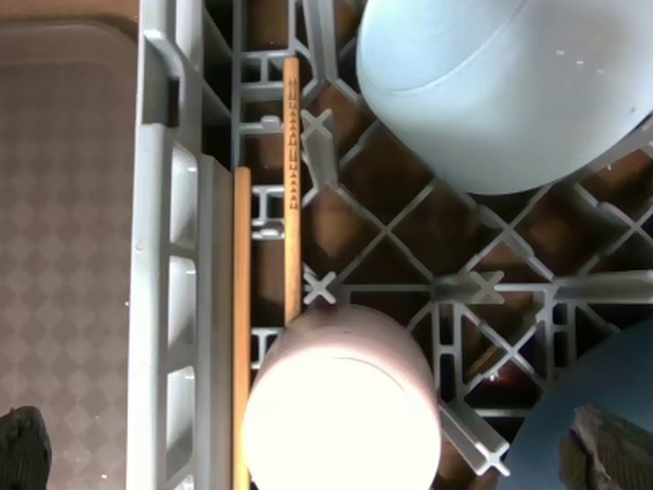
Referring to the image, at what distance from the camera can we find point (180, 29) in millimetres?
192

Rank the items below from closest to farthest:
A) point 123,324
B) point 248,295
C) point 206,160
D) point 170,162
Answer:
point 170,162 → point 206,160 → point 248,295 → point 123,324

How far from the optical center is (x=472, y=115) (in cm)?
16.3

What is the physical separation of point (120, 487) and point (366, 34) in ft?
0.772

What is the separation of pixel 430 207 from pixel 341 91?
70mm

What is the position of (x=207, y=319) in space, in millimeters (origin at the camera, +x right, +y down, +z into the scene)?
(-47, 29, 203)

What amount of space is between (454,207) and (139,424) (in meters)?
0.163

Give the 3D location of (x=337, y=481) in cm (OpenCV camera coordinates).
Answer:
(0.3, 6.6, 14.5)

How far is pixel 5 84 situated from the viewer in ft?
0.908

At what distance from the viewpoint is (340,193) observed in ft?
0.806

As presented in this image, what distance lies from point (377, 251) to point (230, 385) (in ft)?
0.297

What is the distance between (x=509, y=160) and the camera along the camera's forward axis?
0.560 ft

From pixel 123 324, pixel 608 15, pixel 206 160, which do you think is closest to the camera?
pixel 608 15

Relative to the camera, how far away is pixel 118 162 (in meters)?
0.268

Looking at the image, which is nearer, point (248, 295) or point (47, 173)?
point (248, 295)

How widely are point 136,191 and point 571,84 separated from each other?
13.2 centimetres

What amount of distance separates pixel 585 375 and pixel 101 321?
0.716 ft

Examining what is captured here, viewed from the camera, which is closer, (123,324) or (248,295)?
(248,295)

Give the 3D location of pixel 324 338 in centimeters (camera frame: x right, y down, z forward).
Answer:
(-0.1, 2.7, 15.2)

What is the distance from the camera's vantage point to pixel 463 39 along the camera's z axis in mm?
157

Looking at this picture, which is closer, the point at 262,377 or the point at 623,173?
the point at 262,377

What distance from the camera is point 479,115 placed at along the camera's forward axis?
0.162 meters

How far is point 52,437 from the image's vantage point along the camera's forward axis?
0.832 feet
